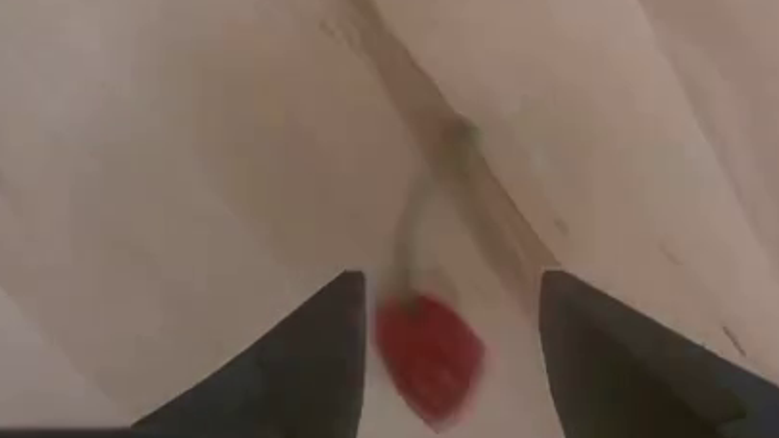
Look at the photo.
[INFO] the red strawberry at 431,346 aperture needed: 2.7 cm.
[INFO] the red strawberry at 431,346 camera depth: 13.3 cm.
